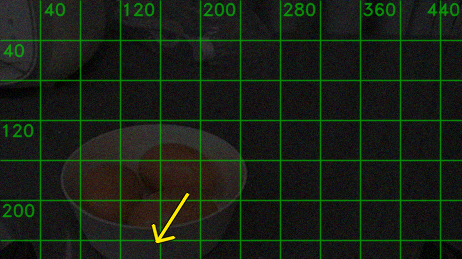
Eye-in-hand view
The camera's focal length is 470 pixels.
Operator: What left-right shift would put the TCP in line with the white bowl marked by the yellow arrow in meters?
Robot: left 0.021 metres
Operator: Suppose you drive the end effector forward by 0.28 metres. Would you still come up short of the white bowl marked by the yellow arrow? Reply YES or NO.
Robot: NO
